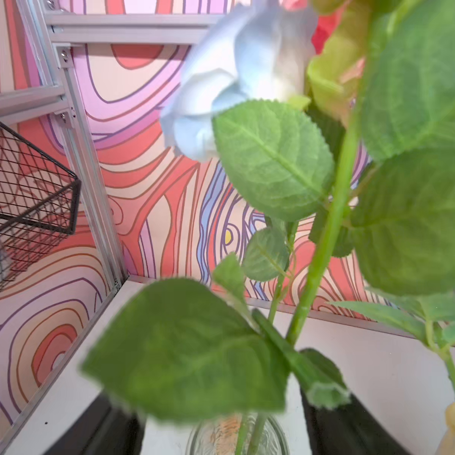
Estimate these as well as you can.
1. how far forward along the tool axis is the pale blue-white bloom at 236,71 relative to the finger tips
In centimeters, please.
2.5 cm
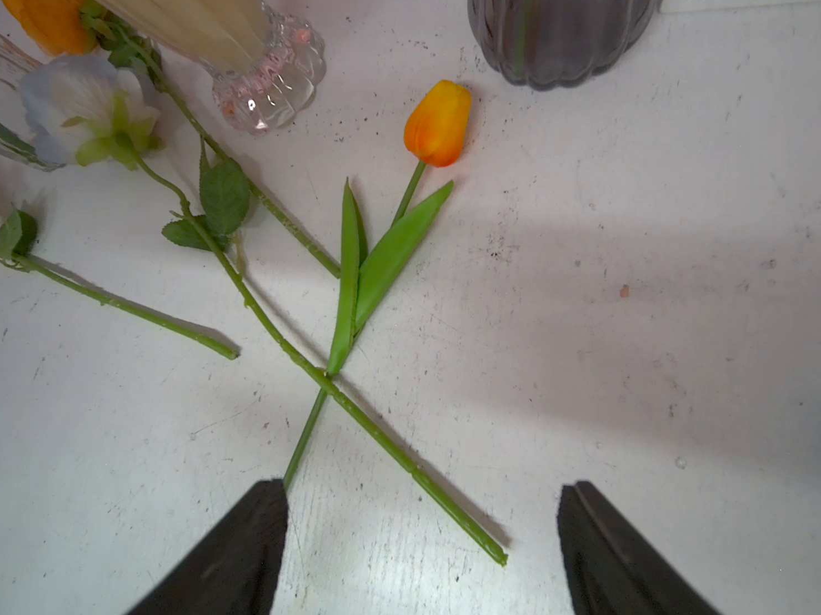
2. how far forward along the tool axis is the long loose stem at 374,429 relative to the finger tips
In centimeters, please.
9.2 cm
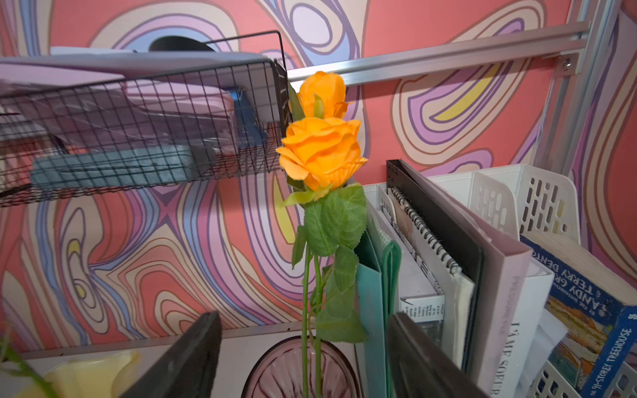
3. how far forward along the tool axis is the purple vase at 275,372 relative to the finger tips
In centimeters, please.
5.8 cm
